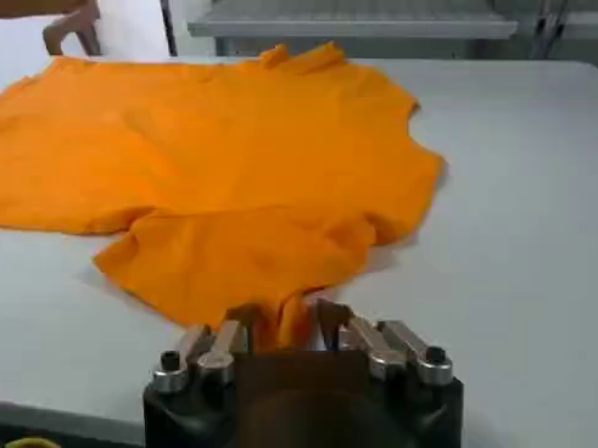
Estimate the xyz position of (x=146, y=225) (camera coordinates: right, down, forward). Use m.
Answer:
(-0.106, 0.001, 0.274)

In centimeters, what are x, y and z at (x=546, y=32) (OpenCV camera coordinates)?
(58.4, -45.3, 98.3)

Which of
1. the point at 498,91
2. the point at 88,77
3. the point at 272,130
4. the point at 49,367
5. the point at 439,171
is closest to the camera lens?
the point at 49,367

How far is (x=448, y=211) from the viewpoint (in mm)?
315

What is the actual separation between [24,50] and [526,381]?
2.413 m

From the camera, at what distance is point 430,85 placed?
0.538 m

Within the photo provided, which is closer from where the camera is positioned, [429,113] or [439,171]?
[439,171]

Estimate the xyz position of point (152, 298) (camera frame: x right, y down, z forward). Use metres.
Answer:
(-0.088, 0.045, 0.239)

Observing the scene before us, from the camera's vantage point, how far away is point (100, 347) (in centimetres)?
21.6

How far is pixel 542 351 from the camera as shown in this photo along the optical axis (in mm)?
216

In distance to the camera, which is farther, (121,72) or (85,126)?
(121,72)

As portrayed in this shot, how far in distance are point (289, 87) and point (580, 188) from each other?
0.344 meters

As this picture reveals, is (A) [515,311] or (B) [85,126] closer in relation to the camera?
(A) [515,311]

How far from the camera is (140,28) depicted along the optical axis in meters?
1.783

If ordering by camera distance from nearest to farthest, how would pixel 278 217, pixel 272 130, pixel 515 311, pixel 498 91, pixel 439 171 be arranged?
1. pixel 515 311
2. pixel 278 217
3. pixel 439 171
4. pixel 272 130
5. pixel 498 91

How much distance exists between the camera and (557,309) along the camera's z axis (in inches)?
9.36

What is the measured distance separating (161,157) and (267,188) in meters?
0.118

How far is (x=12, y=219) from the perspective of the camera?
0.307 m

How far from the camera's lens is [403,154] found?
1.248 ft

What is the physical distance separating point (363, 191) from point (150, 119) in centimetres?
26.9

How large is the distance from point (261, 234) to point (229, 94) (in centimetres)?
30.1

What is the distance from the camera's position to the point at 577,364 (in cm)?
20.9

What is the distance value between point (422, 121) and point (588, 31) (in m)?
0.900
